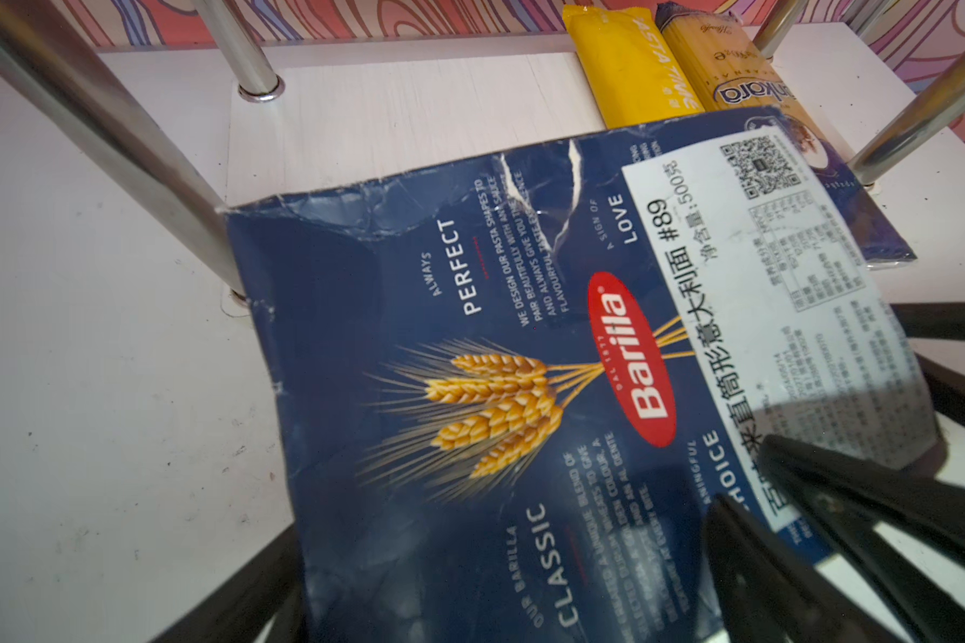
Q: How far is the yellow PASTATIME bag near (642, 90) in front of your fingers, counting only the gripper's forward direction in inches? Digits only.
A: 10.1
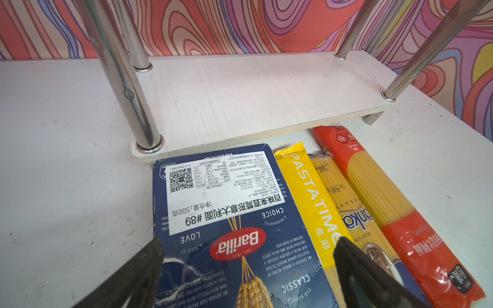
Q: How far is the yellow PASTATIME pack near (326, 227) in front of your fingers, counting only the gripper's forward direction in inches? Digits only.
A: 3.4
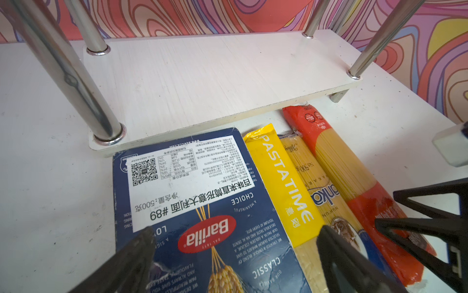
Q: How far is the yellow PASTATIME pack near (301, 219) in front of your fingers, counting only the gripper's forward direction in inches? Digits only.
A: 3.1
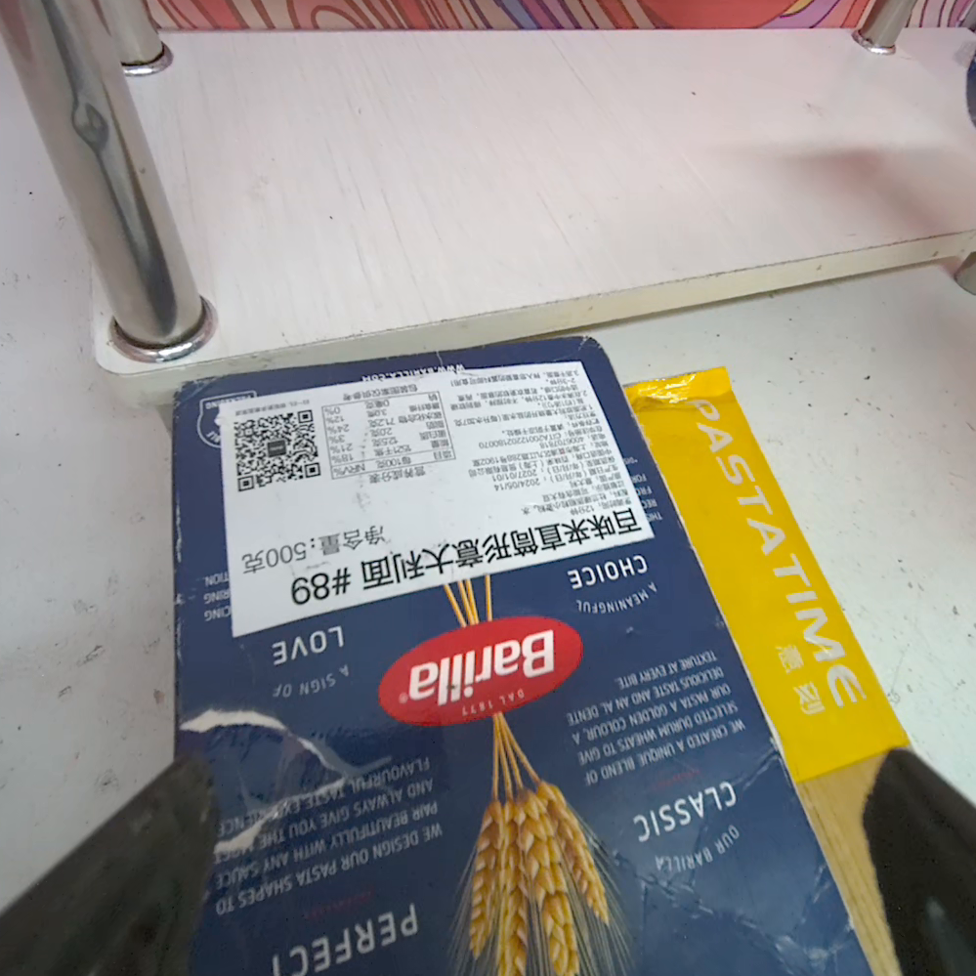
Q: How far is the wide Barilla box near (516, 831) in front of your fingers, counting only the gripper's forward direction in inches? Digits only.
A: 1.1
